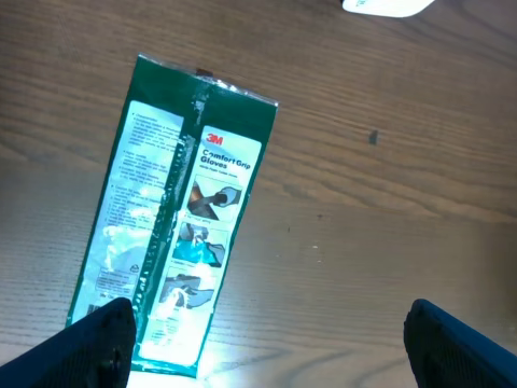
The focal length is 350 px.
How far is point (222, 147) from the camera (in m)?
0.34
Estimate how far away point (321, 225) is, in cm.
39.3
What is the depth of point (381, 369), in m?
0.45
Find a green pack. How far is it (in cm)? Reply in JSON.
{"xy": [196, 123], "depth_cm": 33.3}
